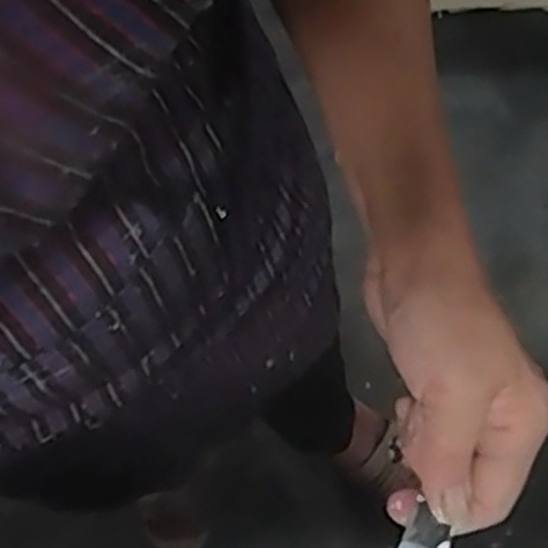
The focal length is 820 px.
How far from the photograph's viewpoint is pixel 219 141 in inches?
15.24

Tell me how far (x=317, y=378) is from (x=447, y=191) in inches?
29.46

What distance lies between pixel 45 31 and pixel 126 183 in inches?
5.17

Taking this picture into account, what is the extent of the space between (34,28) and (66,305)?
15.9cm

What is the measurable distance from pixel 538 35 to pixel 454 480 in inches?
49.55

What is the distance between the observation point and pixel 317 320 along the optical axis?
76.3cm

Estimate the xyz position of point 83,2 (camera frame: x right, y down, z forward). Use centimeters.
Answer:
(-4.9, -7.0, 21.2)

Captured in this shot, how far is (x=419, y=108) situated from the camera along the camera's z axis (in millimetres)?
343

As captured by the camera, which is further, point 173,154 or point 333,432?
point 333,432

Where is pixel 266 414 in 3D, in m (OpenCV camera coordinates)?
(-0.006, 0.172, 1.070)

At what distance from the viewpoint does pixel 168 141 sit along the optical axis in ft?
1.160

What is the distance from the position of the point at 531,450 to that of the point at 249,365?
40.3 cm

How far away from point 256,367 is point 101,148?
1.549 feet

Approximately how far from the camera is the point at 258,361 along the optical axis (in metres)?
0.723

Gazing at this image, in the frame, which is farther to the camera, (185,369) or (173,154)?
(185,369)

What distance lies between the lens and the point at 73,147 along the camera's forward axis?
0.259 m

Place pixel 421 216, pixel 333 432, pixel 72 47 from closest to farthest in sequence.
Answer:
pixel 72 47 < pixel 421 216 < pixel 333 432

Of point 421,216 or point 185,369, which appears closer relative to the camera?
point 421,216

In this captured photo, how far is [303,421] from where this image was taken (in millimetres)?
1097

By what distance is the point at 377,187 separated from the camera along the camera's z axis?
35.0cm

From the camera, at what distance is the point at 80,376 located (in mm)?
402

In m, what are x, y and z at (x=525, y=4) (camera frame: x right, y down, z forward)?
(0.450, -0.482, 1.394)

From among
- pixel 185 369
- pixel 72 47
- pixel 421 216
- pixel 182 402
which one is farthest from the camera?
pixel 182 402
